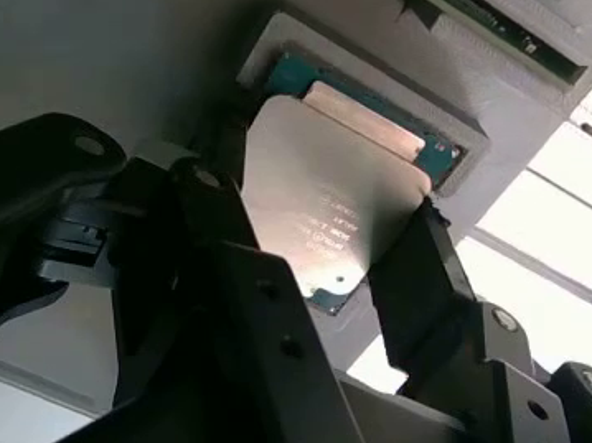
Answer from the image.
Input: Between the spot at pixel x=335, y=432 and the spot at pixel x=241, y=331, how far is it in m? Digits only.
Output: 0.016
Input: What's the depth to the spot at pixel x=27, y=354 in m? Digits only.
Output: 0.193
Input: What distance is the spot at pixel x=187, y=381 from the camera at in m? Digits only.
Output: 0.079
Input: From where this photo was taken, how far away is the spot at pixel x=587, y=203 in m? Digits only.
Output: 0.179
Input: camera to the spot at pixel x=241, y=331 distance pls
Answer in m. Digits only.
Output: 0.077
